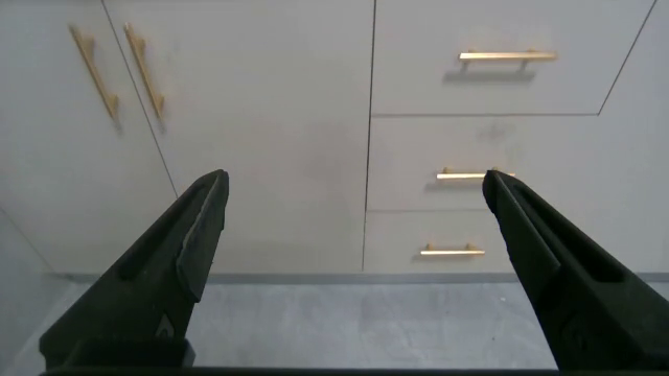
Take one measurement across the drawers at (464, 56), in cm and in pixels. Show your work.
Actual span: about 37.7 cm
Edge pixels: (375, 56), (624, 56)
Span in the image = 624 - 375 = 249 px
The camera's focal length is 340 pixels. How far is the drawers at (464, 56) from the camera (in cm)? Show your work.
Depth = focal length * actual span / span in the image = 340 * 37.7 / 249 = 51.5 cm
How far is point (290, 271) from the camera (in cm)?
80.2
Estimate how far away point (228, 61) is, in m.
0.510
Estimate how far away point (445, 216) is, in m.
0.697
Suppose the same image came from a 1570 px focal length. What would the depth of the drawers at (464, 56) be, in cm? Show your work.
Depth = focal length * actual span / span in the image = 1570 * 37.7 / 249 = 237.7 cm
